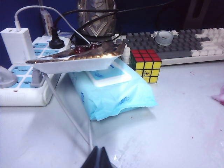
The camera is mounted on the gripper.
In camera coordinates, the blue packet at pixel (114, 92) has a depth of 0.25 m.
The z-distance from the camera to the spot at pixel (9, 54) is 0.34 m.
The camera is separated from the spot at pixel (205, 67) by 0.42 m.
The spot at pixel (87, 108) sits 0.25 m from the camera.
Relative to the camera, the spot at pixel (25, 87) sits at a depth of 0.28 m.
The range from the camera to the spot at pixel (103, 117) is 0.24 m.
